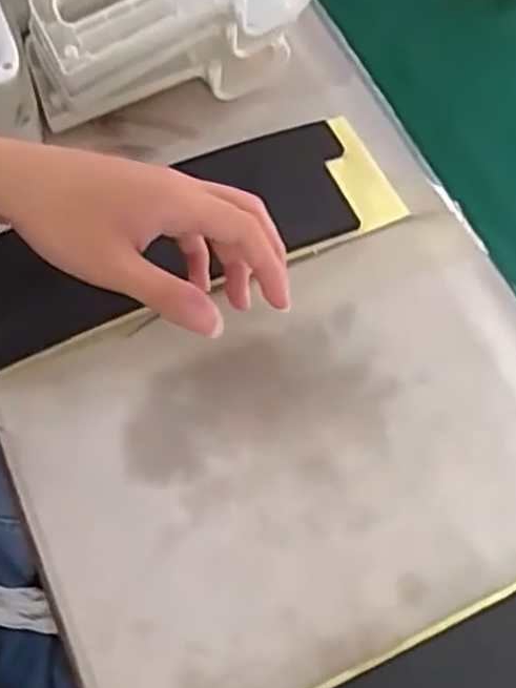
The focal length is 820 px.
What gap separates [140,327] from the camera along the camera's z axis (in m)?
0.52

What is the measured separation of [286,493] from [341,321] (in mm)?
121

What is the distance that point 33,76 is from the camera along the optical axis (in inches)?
23.47

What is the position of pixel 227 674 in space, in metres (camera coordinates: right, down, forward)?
(-0.016, 0.179, 0.440)

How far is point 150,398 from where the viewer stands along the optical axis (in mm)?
515

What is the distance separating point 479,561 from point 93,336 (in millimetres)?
268

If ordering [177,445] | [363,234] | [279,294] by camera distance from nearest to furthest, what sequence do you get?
[279,294] → [177,445] → [363,234]

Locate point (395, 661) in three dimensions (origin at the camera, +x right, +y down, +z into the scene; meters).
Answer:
(0.072, 0.167, 0.432)

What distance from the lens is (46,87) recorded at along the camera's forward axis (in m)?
0.58

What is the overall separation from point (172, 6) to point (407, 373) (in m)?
0.28

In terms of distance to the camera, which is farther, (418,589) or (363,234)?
(363,234)

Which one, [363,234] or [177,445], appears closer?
[177,445]

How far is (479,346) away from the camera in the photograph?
53.1 cm

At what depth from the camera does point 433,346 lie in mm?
528

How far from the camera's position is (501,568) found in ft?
1.53

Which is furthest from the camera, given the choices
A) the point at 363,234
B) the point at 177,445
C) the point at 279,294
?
the point at 363,234

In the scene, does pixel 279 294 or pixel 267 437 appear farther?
pixel 267 437

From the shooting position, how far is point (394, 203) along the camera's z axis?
57.6 centimetres

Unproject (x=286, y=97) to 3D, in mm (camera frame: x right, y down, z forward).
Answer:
(21, -185, 624)

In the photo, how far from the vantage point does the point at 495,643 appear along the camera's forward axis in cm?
44.0

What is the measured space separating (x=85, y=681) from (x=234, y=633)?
0.275 ft

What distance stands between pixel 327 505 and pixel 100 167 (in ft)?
0.76

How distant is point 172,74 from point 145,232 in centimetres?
24.3
